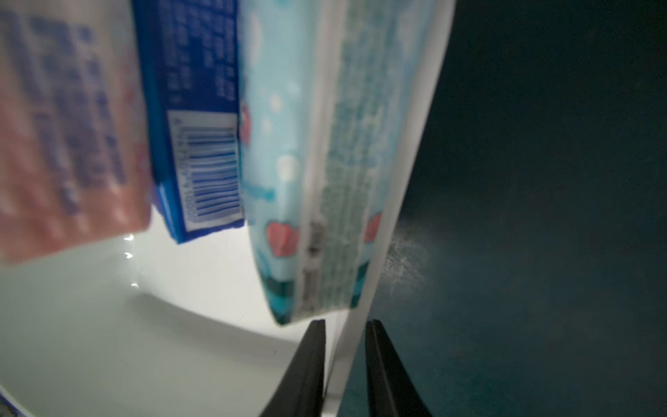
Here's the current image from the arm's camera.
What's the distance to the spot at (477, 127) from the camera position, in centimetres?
11.0 centimetres
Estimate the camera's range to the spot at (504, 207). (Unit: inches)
4.7 inches
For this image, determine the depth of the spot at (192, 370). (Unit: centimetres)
15.9 centimetres
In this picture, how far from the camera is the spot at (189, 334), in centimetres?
16.4 centimetres
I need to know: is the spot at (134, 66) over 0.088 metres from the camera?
no
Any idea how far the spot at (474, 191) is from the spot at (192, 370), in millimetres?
206 millimetres
